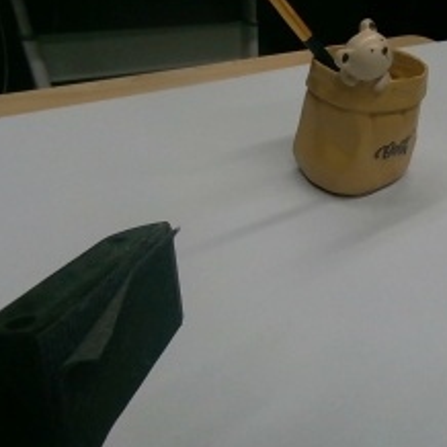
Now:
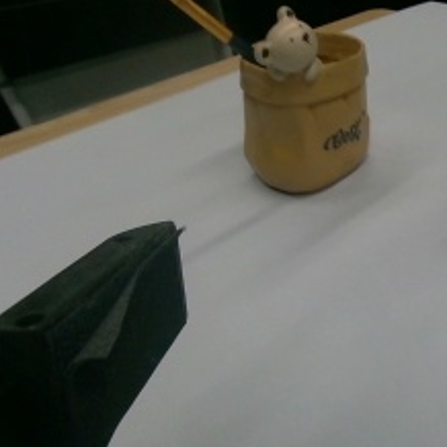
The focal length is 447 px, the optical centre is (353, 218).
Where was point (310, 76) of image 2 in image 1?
[379, 87]
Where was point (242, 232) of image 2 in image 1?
[284, 222]
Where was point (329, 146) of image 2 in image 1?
[379, 155]
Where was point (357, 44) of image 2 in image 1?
[421, 66]
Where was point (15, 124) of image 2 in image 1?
[32, 80]
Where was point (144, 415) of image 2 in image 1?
[184, 378]
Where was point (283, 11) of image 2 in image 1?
[367, 23]
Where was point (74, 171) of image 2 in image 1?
[120, 135]
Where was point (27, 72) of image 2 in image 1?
[54, 31]
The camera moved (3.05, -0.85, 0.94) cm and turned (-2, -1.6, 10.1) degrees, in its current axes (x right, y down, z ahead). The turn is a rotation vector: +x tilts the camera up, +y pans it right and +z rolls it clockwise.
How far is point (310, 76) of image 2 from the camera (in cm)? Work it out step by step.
In image 1: (379, 87)
Lens distortion: small
Without the rotation = (379, 87) rotated by (2, 1.6, -10.1) degrees = (367, 66)
Disparity in x = 367 - 310 = 57 px
Pixels from centre = 367 - 353 = 14 px
Depth = (focal length * move right - pixels from centre * move ahead) / disparity = (447 * 3.05 - 14 * 0.94) / 57 = (1363.35 - 13.16) / 57 = 1350.19 / 57 = 23.7 cm
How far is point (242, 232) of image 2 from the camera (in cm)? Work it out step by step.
In image 1: (284, 222)
Lens distortion: small
Without the rotation = (284, 222) rotated by (2, 1.6, -10.1) degrees = (297, 217)
Disparity in x = 297 - 242 = 55 px
Pixels from centre = 297 - 353 = -56 px
Depth = (focal length * move right - pixels from centre * move ahead) / disparity = (447 * 3.05 - (-56) * 0.94) / 55 = (1363.35 - (-52.64)) / 55 = 1415.99 / 55 = 25.7 cm
